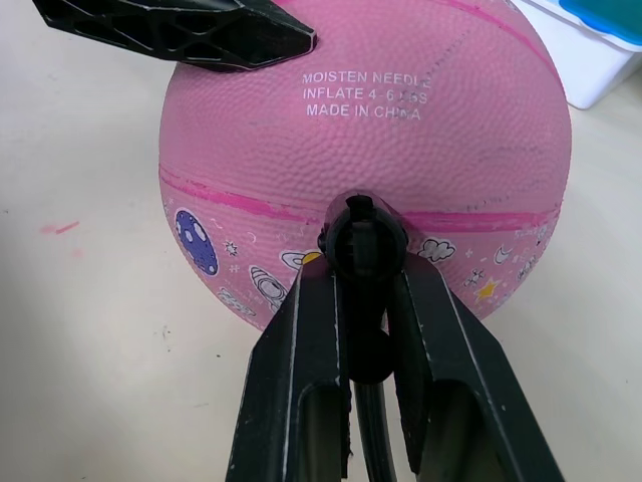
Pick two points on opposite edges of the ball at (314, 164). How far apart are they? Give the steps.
True size ≈ 13.0 cm
Opposite edges: (159, 164), (568, 164)
Size in pixels = 568 - 159 = 409 px
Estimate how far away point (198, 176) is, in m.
0.113
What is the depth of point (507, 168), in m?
0.101
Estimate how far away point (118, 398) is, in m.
0.196
